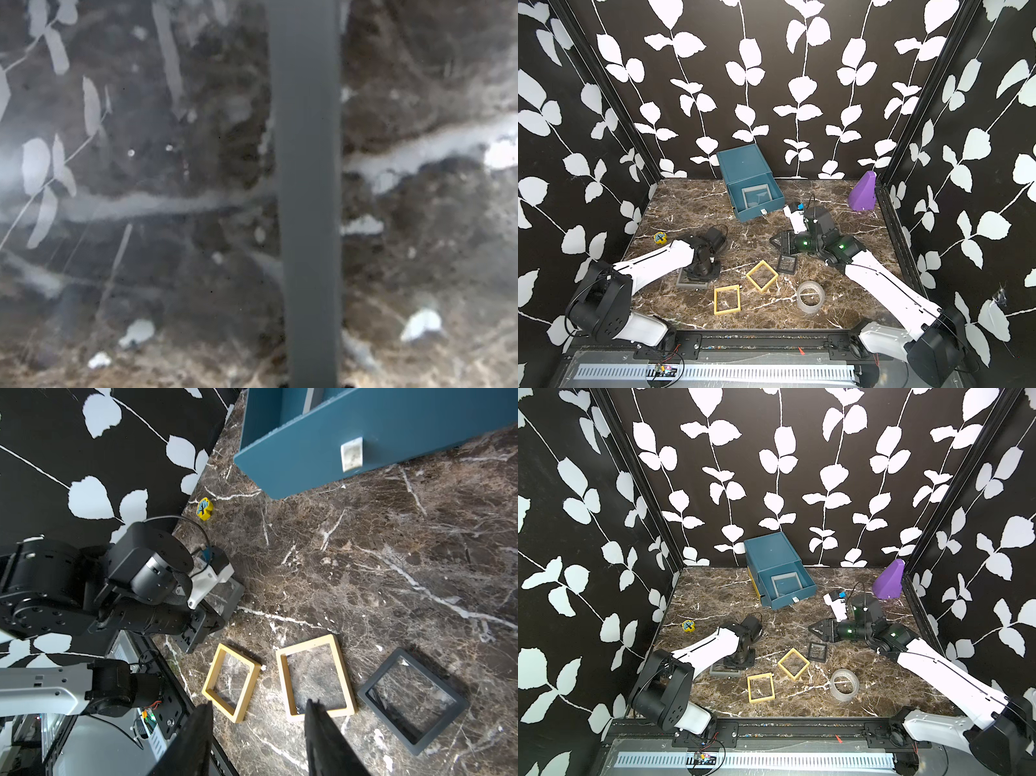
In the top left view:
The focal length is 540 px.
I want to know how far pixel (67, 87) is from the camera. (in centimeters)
8.9 centimeters
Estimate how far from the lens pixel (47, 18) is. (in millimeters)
83 millimeters
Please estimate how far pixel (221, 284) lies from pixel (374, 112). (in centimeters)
4.2 centimeters
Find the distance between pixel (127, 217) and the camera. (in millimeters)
99 millimeters
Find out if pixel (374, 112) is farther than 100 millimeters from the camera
no
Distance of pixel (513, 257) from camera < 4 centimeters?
no
